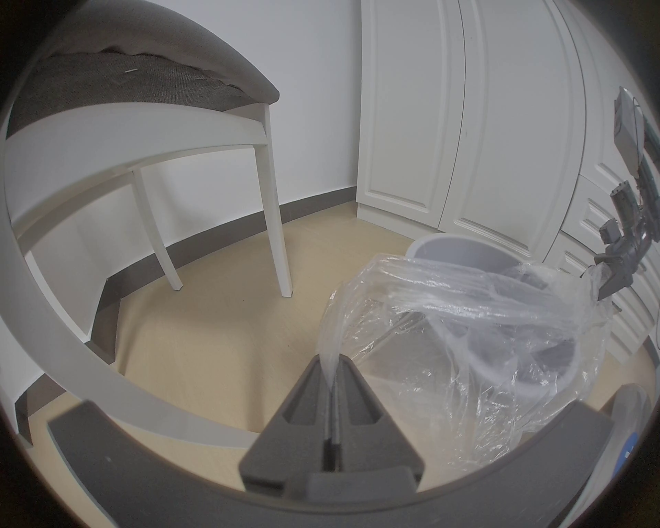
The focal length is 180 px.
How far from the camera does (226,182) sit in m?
0.556

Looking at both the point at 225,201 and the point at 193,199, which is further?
the point at 225,201

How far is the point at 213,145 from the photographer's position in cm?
11.8

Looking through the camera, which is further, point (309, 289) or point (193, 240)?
point (193, 240)

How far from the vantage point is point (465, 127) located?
1.234 ft

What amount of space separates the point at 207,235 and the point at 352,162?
34.17 inches

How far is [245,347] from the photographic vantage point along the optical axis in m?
0.332

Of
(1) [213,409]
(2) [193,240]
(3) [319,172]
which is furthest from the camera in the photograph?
(3) [319,172]

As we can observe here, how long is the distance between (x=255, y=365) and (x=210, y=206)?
1.835ft

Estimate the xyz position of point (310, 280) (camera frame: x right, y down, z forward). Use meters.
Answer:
(-0.055, 0.046, 0.508)

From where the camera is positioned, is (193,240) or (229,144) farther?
(193,240)

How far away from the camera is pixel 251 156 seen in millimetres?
575

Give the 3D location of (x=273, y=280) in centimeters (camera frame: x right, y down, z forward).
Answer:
(-16.6, 4.7, 50.7)

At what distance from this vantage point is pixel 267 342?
0.344 m

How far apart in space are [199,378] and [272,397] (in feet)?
0.520

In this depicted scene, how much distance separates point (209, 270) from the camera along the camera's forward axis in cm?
53.9

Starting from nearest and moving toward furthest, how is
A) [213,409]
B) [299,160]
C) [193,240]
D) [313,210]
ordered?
[213,409], [193,240], [299,160], [313,210]

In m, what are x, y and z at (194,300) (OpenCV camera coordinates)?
(-0.388, 0.104, 0.426)

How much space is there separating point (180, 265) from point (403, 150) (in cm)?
93.3

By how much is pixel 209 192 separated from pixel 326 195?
0.595 metres

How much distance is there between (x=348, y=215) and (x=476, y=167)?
2.048ft

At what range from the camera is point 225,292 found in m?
0.460

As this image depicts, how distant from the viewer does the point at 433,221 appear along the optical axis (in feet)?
1.994
